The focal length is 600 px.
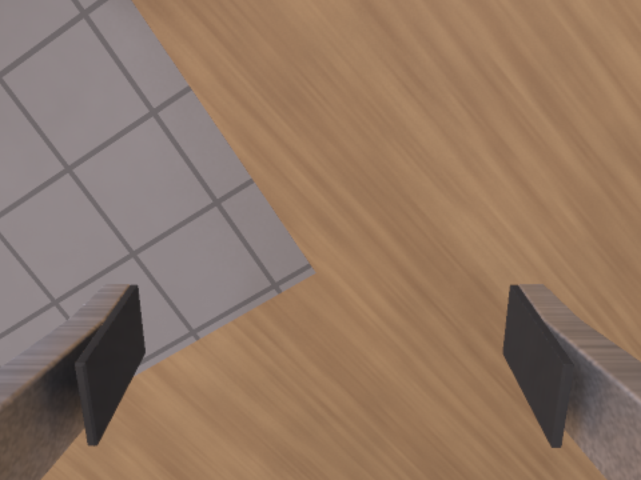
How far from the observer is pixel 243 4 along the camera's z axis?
246 mm

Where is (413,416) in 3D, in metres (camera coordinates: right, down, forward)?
(0.047, 0.090, 0.313)

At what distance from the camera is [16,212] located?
0.28 m

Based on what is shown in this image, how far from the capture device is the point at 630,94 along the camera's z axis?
0.26m

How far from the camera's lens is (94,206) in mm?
278

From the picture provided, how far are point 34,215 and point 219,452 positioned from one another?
15.4 cm

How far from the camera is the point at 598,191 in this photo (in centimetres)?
27.0

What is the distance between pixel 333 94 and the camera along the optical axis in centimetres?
25.8

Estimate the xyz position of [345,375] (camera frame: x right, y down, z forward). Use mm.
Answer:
(12, 68, 306)

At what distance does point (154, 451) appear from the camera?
12.78 inches

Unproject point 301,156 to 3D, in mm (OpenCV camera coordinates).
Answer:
(-9, -37, 268)

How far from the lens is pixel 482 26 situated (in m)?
0.25

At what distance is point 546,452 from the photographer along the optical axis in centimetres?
31.8
